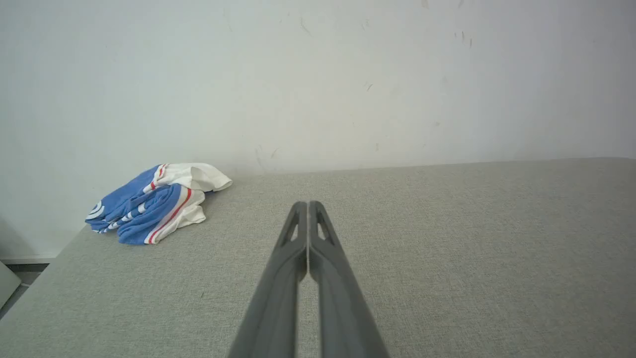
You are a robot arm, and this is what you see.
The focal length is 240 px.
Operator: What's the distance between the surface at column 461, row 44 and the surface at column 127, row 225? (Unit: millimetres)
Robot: 610
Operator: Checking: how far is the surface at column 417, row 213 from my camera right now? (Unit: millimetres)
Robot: 323
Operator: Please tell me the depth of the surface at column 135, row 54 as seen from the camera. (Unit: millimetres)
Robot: 427
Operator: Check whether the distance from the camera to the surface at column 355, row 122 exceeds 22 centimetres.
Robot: Yes.
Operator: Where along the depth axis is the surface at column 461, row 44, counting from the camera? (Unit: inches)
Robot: 17.2
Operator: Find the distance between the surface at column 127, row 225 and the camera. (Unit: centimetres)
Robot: 31.5
